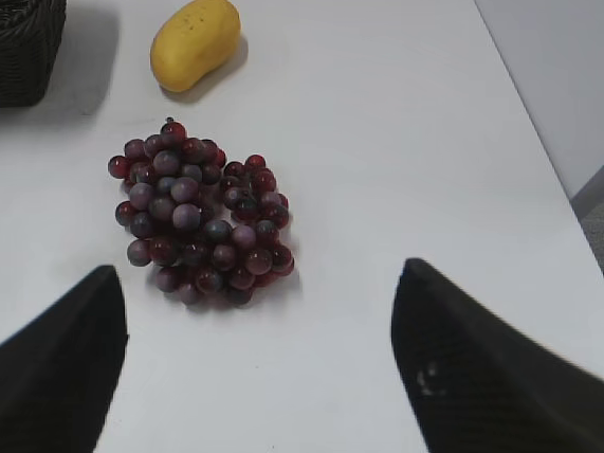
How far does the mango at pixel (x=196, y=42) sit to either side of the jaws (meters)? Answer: 0.05 m left
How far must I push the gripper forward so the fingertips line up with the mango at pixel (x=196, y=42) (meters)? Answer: 0.37 m
